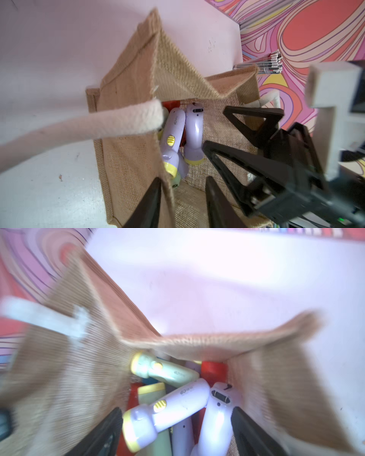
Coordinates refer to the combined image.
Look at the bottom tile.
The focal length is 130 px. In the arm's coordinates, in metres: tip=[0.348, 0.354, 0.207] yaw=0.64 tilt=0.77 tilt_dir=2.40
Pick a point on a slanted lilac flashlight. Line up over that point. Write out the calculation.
Slanted lilac flashlight: at (178, 406)
Going straight down, the gripper lands at: (189, 399)
Error right in the picture ~ -0.015 m
Error up in the picture ~ -0.007 m
Picture right, in the arm's axes = (cos(yaw), sin(yaw)) = (cos(0.64), sin(0.64)) = (0.802, 0.597)
Picture up, in the arm's axes = (-sin(yaw), cos(yaw)) = (-0.597, 0.802)
Move = error right * picture right + error up * picture up = -0.015 * (0.802, 0.597) + (-0.007) * (-0.597, 0.802) = (-0.008, -0.015) m
Goal = tip + move = (0.348, 0.354) + (-0.008, -0.015) = (0.340, 0.339) m
Length of the move = sqrt((-0.008)**2 + (-0.015)**2) = 0.017 m
Already lined up (within 0.02 m)? 0.017 < 0.02, so yes
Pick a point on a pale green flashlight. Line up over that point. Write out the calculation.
Pale green flashlight: at (167, 371)
Going straight down, the gripper lands at: (189, 399)
Error right in the picture ~ -0.038 m
Error up in the picture ~ 0.037 m
Picture right, in the arm's axes = (cos(yaw), sin(yaw)) = (cos(0.64), sin(0.64)) = (0.802, 0.597)
Picture up, in the arm's axes = (-sin(yaw), cos(yaw)) = (-0.597, 0.802)
Move = error right * picture right + error up * picture up = -0.038 * (0.802, 0.597) + 0.037 * (-0.597, 0.802) = (-0.053, 0.007) m
Goal = tip + move = (0.348, 0.354) + (-0.053, 0.007) = (0.295, 0.361) m
Length of the move = sqrt((-0.053)**2 + 0.007**2) = 0.053 m
Already lined up (within 0.02 m)? 0.053 >= 0.02, so no
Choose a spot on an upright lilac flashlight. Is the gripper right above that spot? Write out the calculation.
Upright lilac flashlight: at (217, 418)
Going straight down, the gripper lands at: (189, 399)
Error right in the picture ~ 0.034 m
Error up in the picture ~ -0.015 m
Picture right, in the arm's axes = (cos(yaw), sin(yaw)) = (cos(0.64), sin(0.64)) = (0.802, 0.597)
Picture up, in the arm's axes = (-sin(yaw), cos(yaw)) = (-0.597, 0.802)
Move = error right * picture right + error up * picture up = 0.034 * (0.802, 0.597) + (-0.015) * (-0.597, 0.802) = (0.036, 0.008) m
Goal = tip + move = (0.348, 0.354) + (0.036, 0.008) = (0.384, 0.362) m
Length of the move = sqrt(0.036**2 + 0.008**2) = 0.037 m
Lined up (within 0.02 m)? 0.037 >= 0.02, so no
